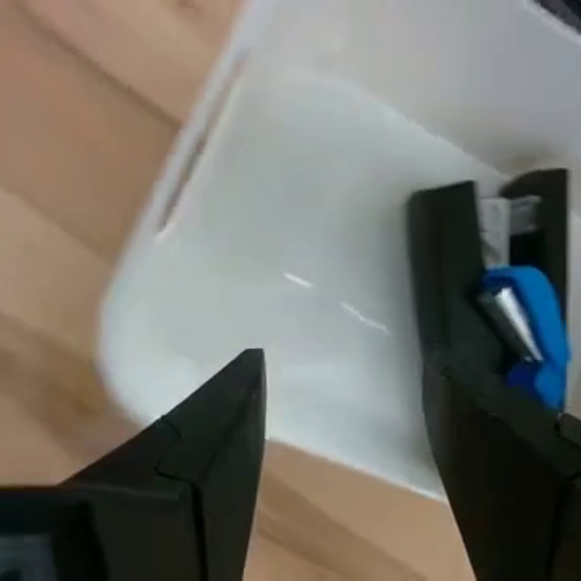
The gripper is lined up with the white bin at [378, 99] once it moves two centimetres right and five centimetres up.
